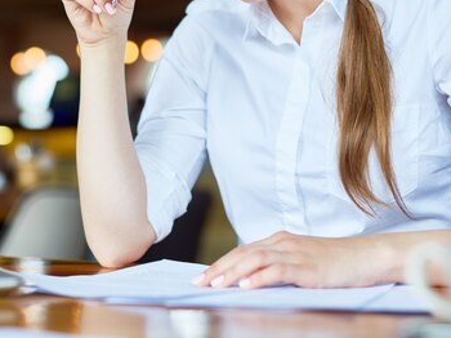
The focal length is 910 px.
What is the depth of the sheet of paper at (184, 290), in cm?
79.4
